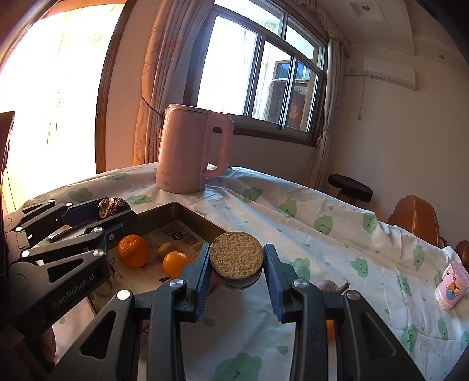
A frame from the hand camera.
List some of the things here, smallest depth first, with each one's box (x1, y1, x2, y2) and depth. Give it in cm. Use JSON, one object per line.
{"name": "orange fruit", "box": [117, 234, 149, 268], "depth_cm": 19.0}
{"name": "orange fruit", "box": [162, 251, 192, 278], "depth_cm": 19.6}
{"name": "small brown fruit", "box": [157, 242, 177, 260], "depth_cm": 22.3}
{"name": "rectangular metal tray", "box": [87, 202, 226, 315], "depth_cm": 27.6}
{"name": "pink electric kettle", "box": [156, 104, 234, 194], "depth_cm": 37.8}
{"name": "black stool", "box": [328, 174, 373, 206], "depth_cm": 166.4}
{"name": "pink curtain", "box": [307, 38, 345, 190], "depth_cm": 172.2}

